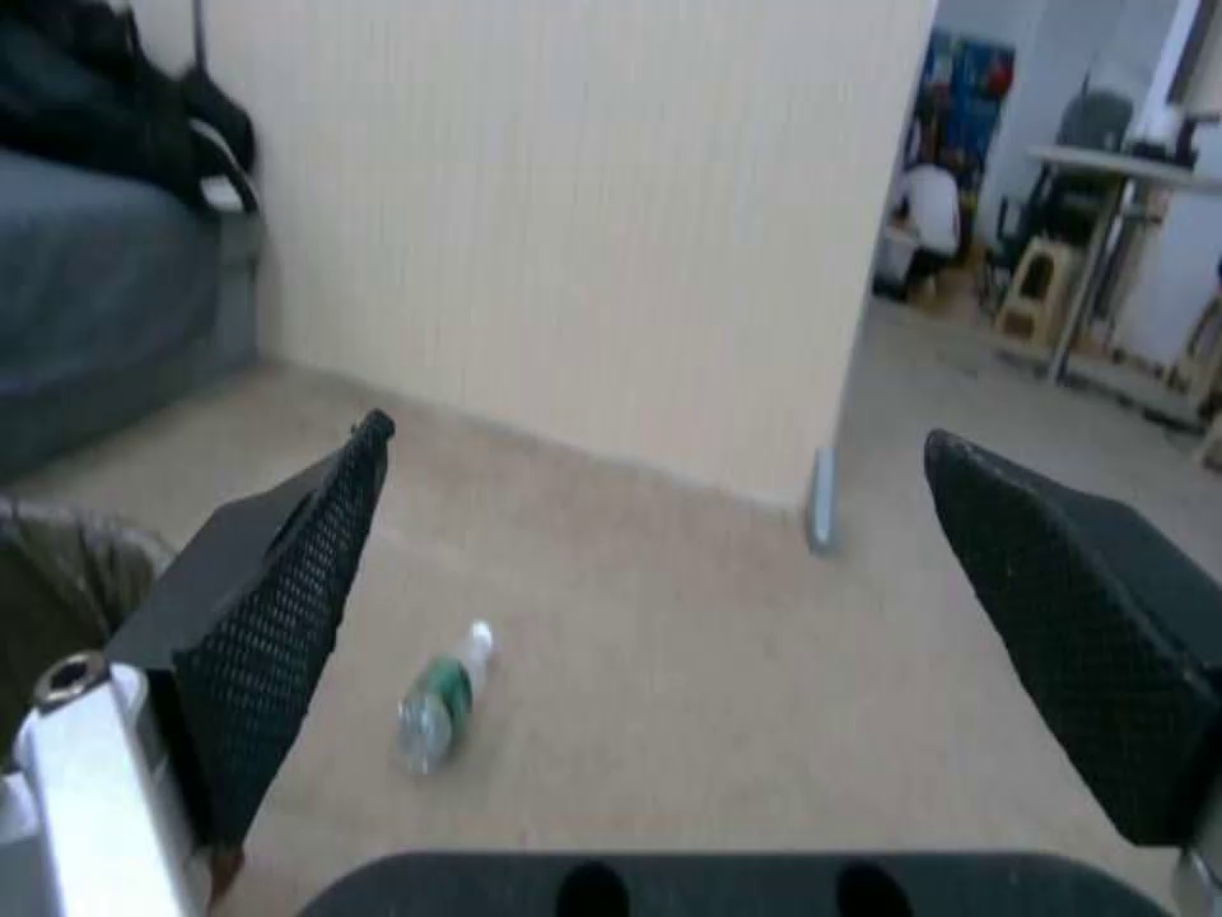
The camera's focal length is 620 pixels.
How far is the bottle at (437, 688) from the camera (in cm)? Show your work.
Physical size ≈ 5.8 cm
Edges: (419, 677), (470, 709)
Apparent size = √((470 - 419)² + (709 - 677)²) = 60 px
Distance from the camera = focal length × physical size / apparent size = 620 × 5.8 / 60 = 59.9 cm
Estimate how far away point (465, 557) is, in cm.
91.5
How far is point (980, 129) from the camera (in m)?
5.297
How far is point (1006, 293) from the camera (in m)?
3.916
